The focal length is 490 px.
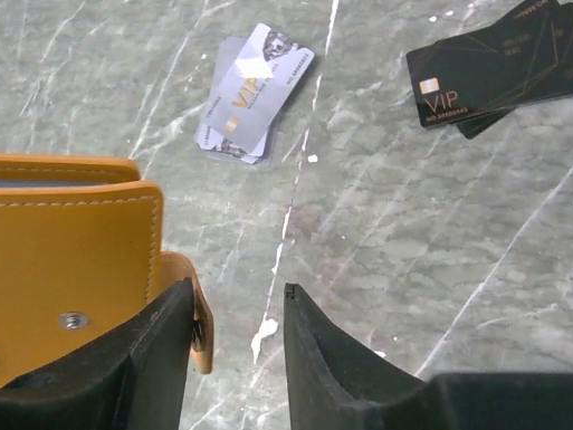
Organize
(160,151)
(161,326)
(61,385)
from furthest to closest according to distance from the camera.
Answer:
(160,151), (161,326), (61,385)

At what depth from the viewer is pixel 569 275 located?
0.964 feet

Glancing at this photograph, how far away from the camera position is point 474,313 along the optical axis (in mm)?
308

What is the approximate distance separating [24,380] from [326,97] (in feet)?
1.018

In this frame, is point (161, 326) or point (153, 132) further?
point (153, 132)

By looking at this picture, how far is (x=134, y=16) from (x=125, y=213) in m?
0.353

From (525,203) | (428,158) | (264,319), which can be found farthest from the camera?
(264,319)

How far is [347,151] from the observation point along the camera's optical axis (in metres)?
0.345

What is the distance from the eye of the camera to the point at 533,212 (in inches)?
11.95

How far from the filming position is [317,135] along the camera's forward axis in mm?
353

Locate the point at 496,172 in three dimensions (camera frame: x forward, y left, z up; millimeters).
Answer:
(313, -131, 26)

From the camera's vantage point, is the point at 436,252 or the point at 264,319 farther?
the point at 264,319

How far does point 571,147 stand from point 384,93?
0.118 metres

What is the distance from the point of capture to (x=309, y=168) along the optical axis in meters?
0.353

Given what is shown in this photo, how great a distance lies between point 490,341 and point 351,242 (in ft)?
0.347

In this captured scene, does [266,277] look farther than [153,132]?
No

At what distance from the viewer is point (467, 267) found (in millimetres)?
312

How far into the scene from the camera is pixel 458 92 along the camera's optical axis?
32.0 centimetres

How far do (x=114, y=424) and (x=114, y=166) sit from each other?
0.081 meters

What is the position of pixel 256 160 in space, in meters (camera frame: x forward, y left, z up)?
(0.364, 0.023, 0.041)

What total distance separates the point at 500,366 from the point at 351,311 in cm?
9.6

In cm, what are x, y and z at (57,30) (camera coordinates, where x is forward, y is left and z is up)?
(44.8, 21.7, 17.5)

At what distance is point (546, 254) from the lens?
299 mm
